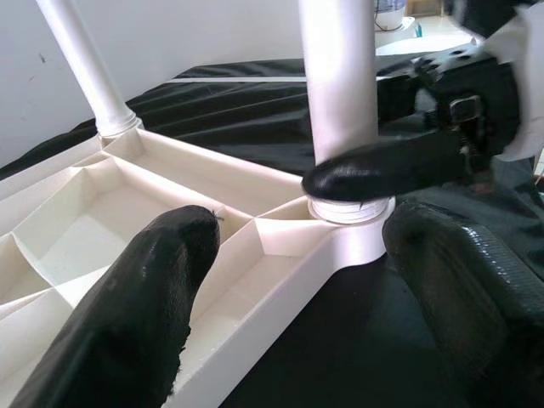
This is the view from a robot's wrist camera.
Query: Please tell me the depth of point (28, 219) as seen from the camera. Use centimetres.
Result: 28.7 cm.
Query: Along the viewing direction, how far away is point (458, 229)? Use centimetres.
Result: 7.2 cm.
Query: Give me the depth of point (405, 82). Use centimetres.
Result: 20.1 cm.
